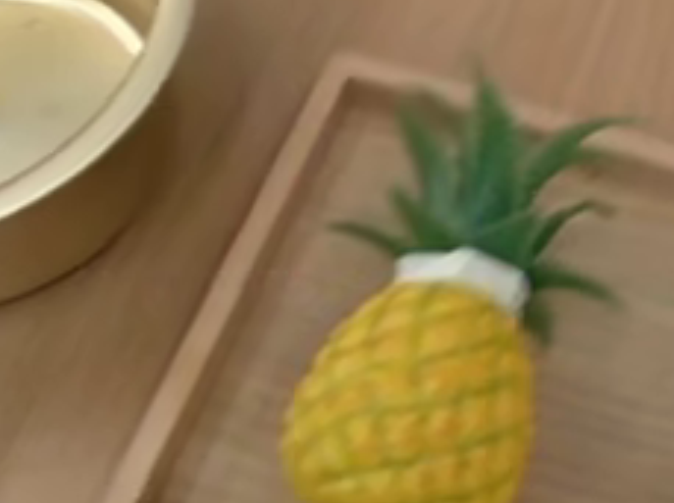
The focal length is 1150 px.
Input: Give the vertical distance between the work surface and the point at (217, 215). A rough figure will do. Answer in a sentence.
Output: Measured up from the work surface, the point at (217, 215) is at 0 cm.
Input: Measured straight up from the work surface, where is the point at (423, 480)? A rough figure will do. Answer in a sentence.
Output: Relative to the work surface, the height of the point at (423, 480) is 6 cm.
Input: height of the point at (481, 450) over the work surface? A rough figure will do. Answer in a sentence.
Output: Measured up from the work surface, the point at (481, 450) is at 6 cm.
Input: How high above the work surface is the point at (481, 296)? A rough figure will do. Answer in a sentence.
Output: Relative to the work surface, the height of the point at (481, 296) is 6 cm.
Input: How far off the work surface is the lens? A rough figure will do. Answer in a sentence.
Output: The lens's height over the work surface is 30 cm.
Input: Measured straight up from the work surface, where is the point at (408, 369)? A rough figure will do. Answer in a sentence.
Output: Measured up from the work surface, the point at (408, 369) is at 6 cm.
